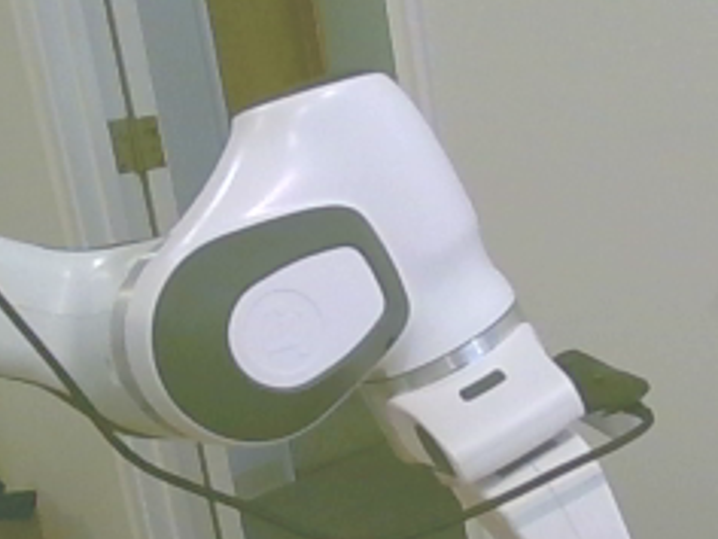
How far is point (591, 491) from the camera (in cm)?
51.4
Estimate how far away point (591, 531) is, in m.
0.514
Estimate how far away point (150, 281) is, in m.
0.478
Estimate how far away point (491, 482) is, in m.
0.514
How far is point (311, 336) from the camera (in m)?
0.480
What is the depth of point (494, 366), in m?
0.539
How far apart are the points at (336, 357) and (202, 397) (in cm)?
5.5
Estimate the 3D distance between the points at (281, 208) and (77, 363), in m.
0.134
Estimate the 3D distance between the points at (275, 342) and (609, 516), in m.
0.160
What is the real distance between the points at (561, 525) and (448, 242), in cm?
13.4
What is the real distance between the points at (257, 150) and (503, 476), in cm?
17.2
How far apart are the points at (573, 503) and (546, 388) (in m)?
0.051
